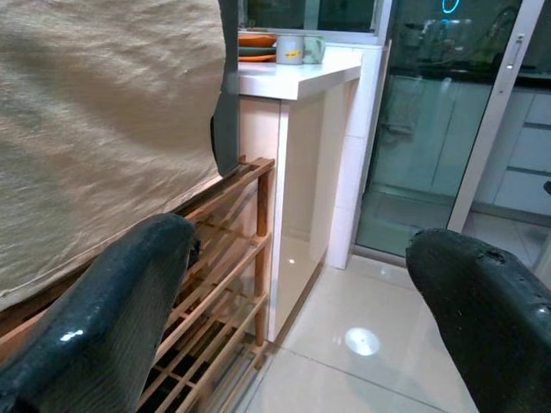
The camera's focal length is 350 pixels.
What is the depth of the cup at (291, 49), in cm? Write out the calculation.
Physical span ≈ 7.4 cm
Edge pixels: (276, 49), (303, 49)
Apparent span = 303 − 276 = 27 px
Depth = focal length × physical span / apparent span = 350 × 7.4 / 27 = 95.9 cm
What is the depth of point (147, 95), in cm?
38.0
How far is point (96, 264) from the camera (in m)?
0.068
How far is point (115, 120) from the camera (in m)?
0.358
